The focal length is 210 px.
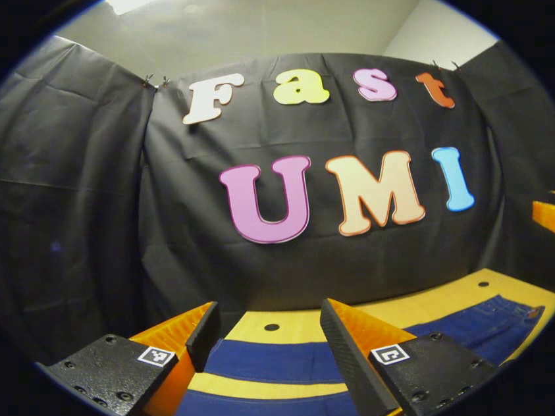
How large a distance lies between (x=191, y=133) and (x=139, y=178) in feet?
0.979

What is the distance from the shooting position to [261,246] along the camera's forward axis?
67.1cm

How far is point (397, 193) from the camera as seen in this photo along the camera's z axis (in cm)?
61.9

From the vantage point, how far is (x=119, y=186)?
632 mm

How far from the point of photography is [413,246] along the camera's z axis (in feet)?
1.918

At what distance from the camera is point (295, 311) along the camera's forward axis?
703 millimetres

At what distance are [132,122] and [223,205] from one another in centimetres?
59.7

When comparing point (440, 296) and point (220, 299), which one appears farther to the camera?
point (220, 299)

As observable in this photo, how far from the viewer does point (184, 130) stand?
72.1cm

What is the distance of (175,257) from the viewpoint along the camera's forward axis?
0.720m

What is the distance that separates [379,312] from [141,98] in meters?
1.387

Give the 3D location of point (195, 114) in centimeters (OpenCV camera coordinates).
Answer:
(-32.1, -42.5, 72.0)

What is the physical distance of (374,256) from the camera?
0.616 metres

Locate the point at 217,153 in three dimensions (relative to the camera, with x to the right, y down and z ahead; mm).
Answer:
(-207, -219, 691)

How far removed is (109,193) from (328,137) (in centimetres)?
81.3

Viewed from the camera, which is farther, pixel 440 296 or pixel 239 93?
pixel 239 93

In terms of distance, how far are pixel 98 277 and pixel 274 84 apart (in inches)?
41.06

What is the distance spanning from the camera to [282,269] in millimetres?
667

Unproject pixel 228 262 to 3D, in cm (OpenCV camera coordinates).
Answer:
(-16.7, 21.4, 68.7)

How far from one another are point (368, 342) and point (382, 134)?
2.507ft
